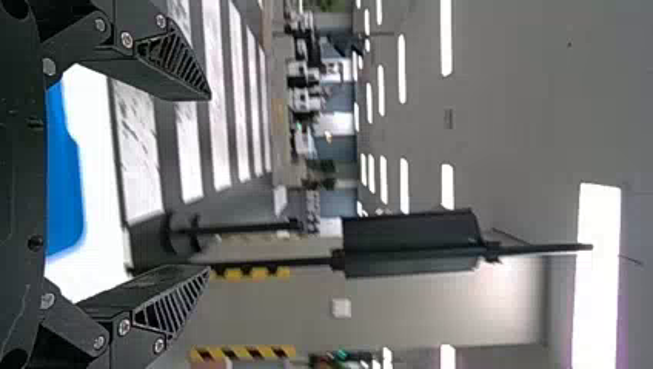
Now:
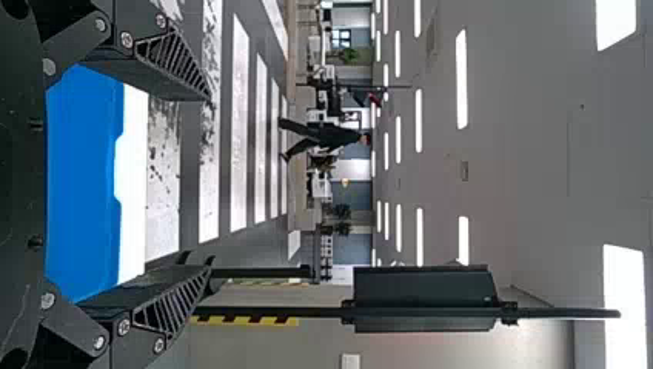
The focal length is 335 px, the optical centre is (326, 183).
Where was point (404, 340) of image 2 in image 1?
[392, 284]
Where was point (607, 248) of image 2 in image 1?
[584, 187]
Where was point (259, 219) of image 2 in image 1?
[243, 176]
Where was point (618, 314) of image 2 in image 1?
[591, 247]
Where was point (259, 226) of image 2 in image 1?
[244, 183]
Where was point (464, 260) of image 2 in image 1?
[449, 205]
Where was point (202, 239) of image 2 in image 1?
[186, 198]
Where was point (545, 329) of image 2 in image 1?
[524, 266]
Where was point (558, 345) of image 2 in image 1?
[535, 279]
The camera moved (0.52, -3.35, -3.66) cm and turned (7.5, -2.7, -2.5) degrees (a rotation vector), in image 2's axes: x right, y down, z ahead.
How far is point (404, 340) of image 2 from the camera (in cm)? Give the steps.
In image 1: (392, 284)
Lens distortion: small
With the camera's turn undone = (392, 284) rotated by (-7.5, 2.7, 2.5) degrees = (407, 339)
Disparity in x = 407 - 404 = 3 px, too small to triangulate
Depth by eye ≈ 233.0 cm
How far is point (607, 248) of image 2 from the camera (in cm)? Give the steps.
In image 1: (584, 187)
Lens distortion: small
With the camera's turn undone = (584, 187) rotated by (-7.5, 2.7, 2.5) degrees = (612, 244)
Disparity in x = 612 - 607 = 5 px, too small to triangulate
Depth by eye ≈ 199.0 cm
